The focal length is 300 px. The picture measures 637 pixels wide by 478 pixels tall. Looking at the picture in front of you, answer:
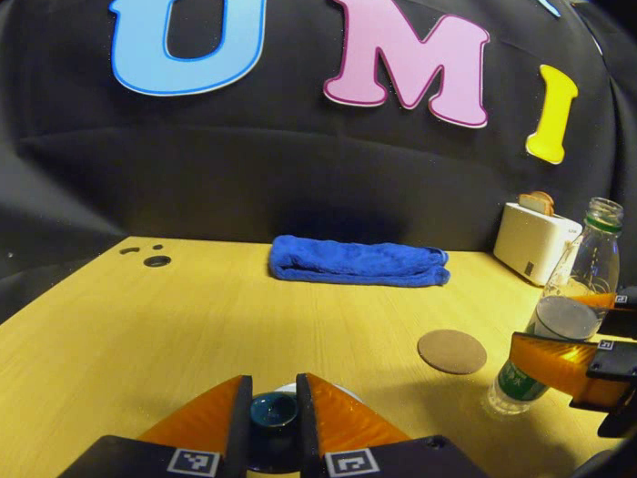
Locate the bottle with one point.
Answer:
[563,302]

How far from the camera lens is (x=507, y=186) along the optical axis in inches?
23.01

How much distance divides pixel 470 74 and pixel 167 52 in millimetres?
577

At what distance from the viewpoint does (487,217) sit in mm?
626

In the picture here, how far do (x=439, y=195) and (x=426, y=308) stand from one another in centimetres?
29.3

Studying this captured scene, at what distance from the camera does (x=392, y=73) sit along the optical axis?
0.442 m

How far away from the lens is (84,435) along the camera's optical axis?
0.406 ft

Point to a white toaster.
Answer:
(532, 240)

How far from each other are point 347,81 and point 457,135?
0.250m

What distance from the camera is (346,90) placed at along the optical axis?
456 mm

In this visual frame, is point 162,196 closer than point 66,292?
No

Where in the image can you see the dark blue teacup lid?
[272,415]

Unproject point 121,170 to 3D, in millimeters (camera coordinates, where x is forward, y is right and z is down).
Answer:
(483, -396, -167)

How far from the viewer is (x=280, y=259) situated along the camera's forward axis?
19.80 inches

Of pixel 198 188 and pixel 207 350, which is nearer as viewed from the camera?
pixel 207 350

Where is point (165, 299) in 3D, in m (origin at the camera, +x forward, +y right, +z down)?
(0.377, -0.223, 0.101)

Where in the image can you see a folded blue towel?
(358, 261)

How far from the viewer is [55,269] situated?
0.496m

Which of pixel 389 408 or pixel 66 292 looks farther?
pixel 66 292

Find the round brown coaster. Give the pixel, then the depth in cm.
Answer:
(451,350), 31.3 cm

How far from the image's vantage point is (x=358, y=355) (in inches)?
12.09

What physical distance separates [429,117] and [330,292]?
415 mm

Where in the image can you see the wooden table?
[140, 331]
